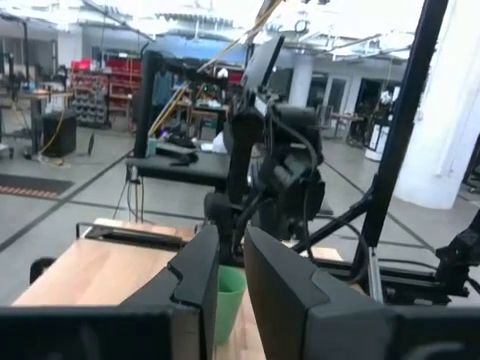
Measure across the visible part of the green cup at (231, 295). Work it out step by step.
Real size ≈ 12.0 cm
Opposite edges: (229, 336), (233, 268)
Apparent size = sqrt((233 - 229)^2 + (336 - 268)^2) = 68 px
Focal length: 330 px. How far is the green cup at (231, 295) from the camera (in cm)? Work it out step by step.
Distance = focal length * real size / apparent size = 330 * 12.0 / 68 = 58.2 cm
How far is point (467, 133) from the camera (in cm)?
349.2
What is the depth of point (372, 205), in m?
0.782
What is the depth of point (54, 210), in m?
2.805
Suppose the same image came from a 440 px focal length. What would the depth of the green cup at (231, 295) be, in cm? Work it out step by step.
Distance = focal length * real size / apparent size = 440 * 12.0 / 68 = 77.6 cm
